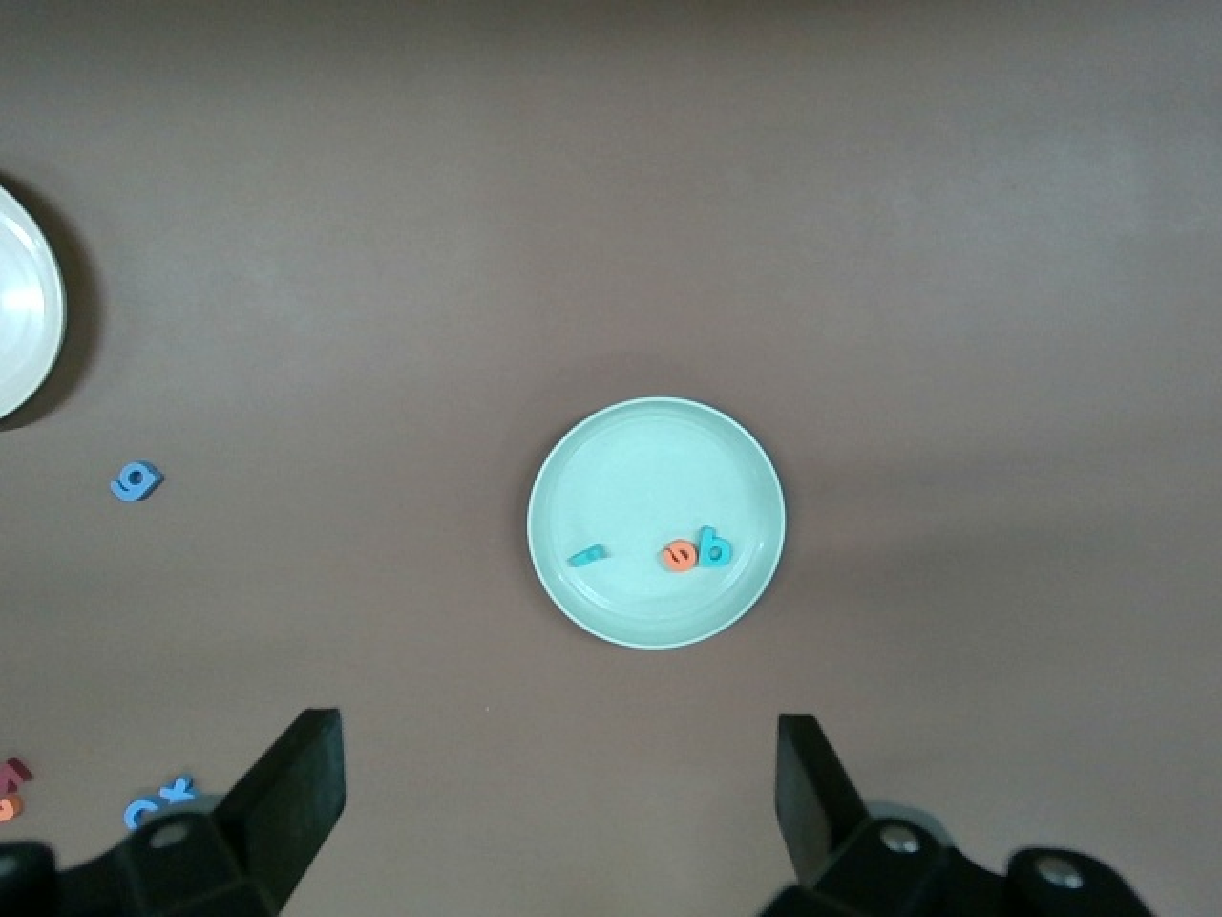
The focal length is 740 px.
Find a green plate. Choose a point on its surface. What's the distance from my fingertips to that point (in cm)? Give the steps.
Where the fingertips would meet: at (567, 730), depth ~ 16.4 cm
Green plate: at (650, 461), depth ~ 58.3 cm
Ahead = object depth - fingertip depth = 58.3 - 16.4 = 41.9 cm
Right of the fingertips ~ 3.8 cm
Down from the fingertips ~ -6.0 cm
Straight-line distance = sqrt(ahead**2 + right**2 + down**2) = sqrt(41.9**2 + 3.8**2 + (-6.0)**2) = 42.5 cm
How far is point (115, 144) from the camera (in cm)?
53.8
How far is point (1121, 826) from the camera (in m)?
0.645
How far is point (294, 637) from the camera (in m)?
0.597
